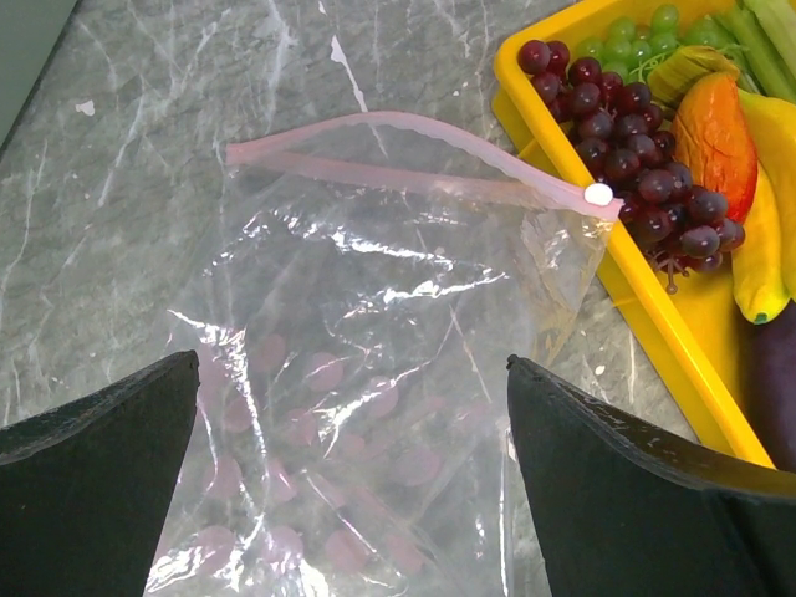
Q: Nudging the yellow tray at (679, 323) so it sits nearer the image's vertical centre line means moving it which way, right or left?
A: Left.
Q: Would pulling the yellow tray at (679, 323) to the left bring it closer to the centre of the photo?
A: Yes.
